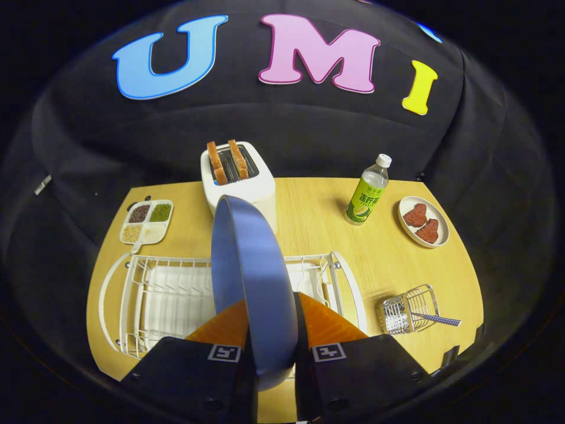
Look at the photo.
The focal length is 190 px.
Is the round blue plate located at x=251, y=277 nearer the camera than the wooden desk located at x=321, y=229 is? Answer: Yes
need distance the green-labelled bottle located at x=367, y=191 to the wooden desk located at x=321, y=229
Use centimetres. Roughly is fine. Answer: 15 cm
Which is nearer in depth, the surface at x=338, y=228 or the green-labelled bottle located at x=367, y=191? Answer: The green-labelled bottle located at x=367, y=191
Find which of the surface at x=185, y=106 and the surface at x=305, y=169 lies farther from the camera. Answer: The surface at x=305, y=169
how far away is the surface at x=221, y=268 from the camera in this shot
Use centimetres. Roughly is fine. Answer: 22 cm
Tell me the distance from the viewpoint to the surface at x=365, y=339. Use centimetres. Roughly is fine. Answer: 6 cm
